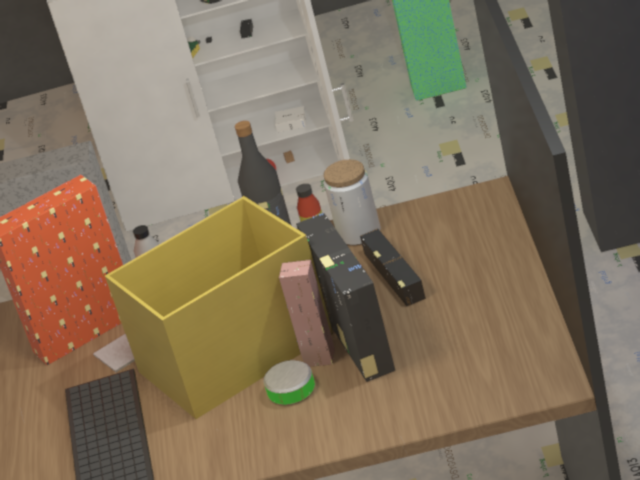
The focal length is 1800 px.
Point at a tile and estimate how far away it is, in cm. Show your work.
Pixel: (116, 354)
Edges: (104, 363), (129, 347)
Apparent size = √((129 − 104)² + (363 − 347)²) = 30 px
Real size ≈ 5.6 cm
Distance = focal length × real size ÷ apparent size = 1800 × 5.6 ÷ 30 = 336.0 cm
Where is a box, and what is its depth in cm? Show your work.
Pixel: (307, 313)
Edges: (291, 318), (323, 309)
Apparent size = √((323 − 291)² + (318 − 309)²) = 33 px
Real size ≈ 5.7 cm
Distance = focal length × real size ÷ apparent size = 1800 × 5.7 ÷ 33 = 310.9 cm
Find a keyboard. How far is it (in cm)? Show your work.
Pixel: (108, 429)
Edges: (71, 437), (144, 424)
Apparent size = √((144 − 71)² + (437 − 424)²) = 74 px
Real size ≈ 13.0 cm
Distance = focal length × real size ÷ apparent size = 1800 × 13.0 ÷ 74 = 316.2 cm
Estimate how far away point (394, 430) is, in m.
2.978
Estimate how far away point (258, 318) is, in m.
3.116
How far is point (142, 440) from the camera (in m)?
3.080
